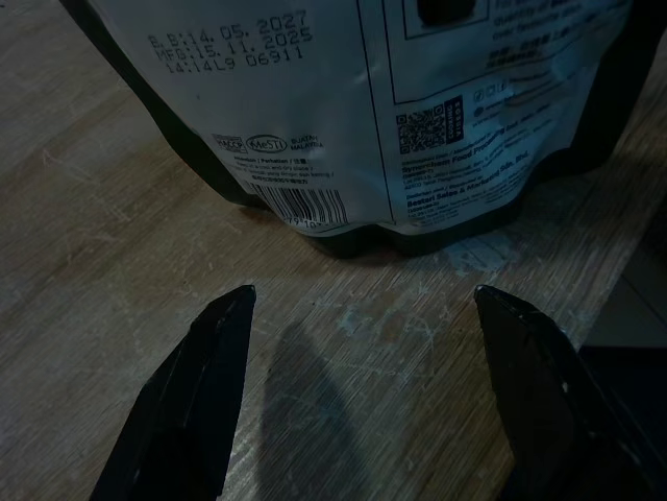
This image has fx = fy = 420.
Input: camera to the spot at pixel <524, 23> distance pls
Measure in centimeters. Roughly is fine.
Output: Approximately 8 cm.
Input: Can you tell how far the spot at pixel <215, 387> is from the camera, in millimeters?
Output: 76 mm from the camera.
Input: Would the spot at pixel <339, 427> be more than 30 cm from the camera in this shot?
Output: No
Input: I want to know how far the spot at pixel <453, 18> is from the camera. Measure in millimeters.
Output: Looks like 76 mm.
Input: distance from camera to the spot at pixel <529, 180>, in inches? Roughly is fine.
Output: It's roughly 5 in from the lens.
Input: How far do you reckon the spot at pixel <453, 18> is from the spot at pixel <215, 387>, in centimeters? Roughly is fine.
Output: They're about 8 cm apart.
